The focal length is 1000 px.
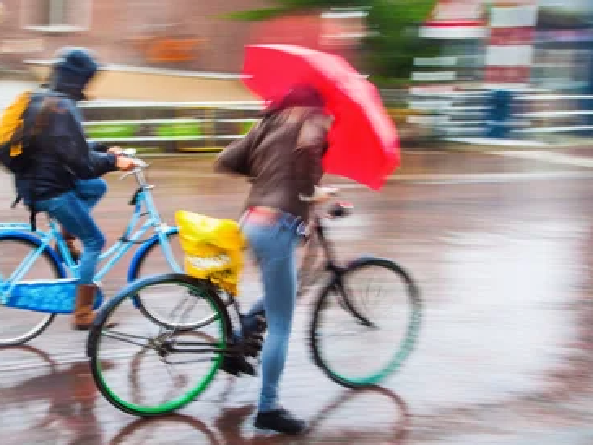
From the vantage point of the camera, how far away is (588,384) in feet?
19.9

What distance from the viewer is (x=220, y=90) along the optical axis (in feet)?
72.9

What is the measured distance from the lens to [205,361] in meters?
5.22

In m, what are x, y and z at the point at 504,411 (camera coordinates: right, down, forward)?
(1.12, 1.02, 5.50)

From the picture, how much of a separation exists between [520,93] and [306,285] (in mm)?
16915

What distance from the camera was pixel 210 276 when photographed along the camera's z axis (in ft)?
16.4

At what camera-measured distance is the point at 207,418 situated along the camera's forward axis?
522cm

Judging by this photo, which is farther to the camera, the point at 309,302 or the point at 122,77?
the point at 122,77

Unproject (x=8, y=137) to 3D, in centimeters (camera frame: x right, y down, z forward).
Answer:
(-166, -49, 570)

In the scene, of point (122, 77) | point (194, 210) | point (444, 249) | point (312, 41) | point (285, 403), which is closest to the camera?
point (285, 403)

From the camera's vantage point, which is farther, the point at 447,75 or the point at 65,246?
the point at 447,75

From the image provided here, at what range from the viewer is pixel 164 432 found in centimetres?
500

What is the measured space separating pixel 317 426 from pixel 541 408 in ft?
4.27

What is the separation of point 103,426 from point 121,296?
2.38 ft

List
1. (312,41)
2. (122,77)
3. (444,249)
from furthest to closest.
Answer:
1. (122,77)
2. (444,249)
3. (312,41)

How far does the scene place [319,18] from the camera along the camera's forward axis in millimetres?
18592

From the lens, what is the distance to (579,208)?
510 inches

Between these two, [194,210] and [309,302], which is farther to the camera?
[194,210]

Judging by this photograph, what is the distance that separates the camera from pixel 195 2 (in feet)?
72.7

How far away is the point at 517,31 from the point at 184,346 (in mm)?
19694

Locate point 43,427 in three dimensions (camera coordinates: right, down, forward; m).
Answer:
(-1.27, 1.03, 4.97)

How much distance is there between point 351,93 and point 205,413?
1887mm

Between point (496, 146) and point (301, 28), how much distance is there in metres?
7.58
